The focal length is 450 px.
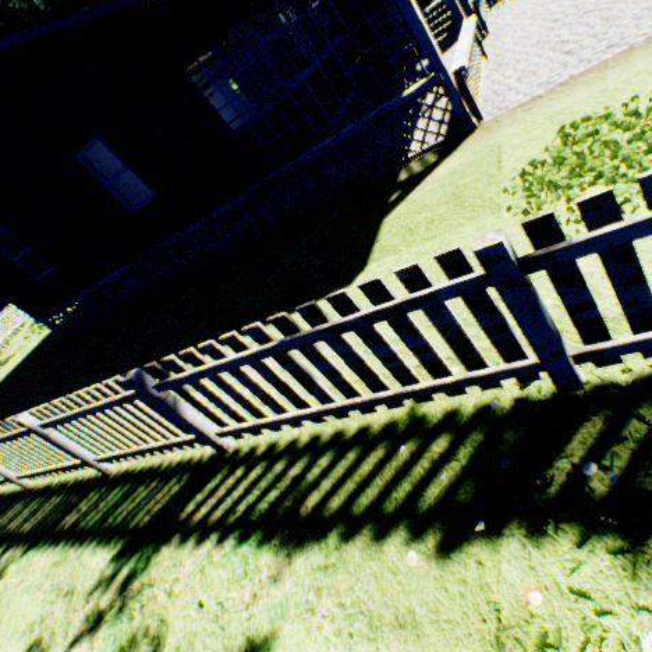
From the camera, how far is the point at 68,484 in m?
7.11

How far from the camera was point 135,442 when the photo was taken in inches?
224

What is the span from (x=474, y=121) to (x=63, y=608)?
26.4ft

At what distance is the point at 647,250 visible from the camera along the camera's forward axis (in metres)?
3.15

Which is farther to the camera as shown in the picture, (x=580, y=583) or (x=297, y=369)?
(x=297, y=369)

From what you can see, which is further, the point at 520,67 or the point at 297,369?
the point at 520,67

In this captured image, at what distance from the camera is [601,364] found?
2.70 metres

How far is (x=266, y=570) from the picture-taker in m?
3.56

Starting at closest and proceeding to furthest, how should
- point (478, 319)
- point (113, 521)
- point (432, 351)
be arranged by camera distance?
point (478, 319) < point (432, 351) < point (113, 521)

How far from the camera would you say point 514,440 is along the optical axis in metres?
2.88

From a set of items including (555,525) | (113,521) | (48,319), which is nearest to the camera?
(555,525)

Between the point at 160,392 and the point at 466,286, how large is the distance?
3198 mm

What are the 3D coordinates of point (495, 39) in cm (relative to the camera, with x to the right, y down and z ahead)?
(422, -713, 1008)

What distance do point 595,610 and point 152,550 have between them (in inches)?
155

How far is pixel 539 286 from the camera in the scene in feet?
11.9

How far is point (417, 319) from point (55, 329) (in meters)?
14.7

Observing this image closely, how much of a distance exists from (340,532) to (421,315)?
6.88ft

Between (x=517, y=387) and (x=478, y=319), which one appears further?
(x=517, y=387)

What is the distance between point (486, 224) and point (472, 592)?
3600 mm

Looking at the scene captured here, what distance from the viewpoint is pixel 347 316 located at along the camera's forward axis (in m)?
3.05

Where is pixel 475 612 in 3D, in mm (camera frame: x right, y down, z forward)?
(801, 1486, 2415)

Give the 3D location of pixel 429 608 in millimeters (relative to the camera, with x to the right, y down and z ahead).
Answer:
(596, 1553, 2589)

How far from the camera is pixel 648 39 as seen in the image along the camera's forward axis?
532 centimetres
